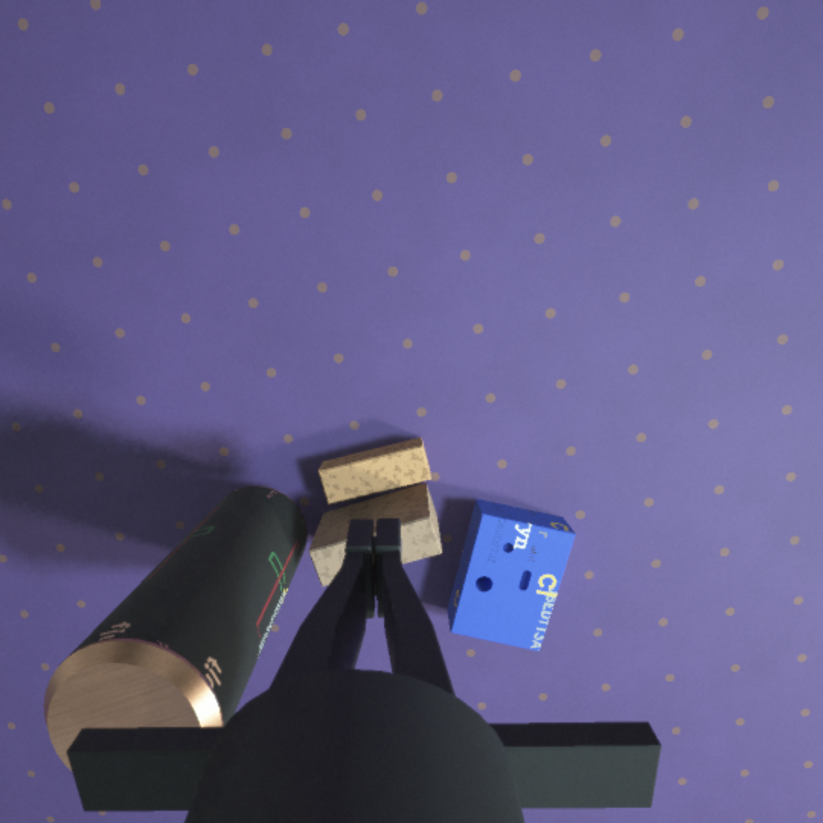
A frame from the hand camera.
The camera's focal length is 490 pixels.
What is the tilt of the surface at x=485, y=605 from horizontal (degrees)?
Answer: about 0 degrees
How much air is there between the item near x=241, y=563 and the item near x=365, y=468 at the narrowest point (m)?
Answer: about 0.019 m
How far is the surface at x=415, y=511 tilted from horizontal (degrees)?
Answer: about 90 degrees
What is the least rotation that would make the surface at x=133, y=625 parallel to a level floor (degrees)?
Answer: about 90 degrees
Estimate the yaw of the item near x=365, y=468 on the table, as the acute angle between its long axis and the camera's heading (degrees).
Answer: about 78 degrees
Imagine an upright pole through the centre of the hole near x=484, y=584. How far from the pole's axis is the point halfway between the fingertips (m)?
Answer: about 0.073 m
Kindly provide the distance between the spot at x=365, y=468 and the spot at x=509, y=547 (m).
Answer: about 0.084 m
